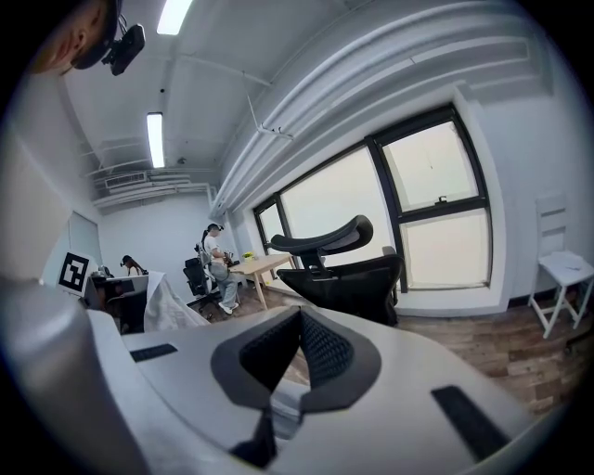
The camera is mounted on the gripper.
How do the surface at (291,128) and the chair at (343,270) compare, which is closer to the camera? The chair at (343,270).
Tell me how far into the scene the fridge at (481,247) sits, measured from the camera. No fridge visible.
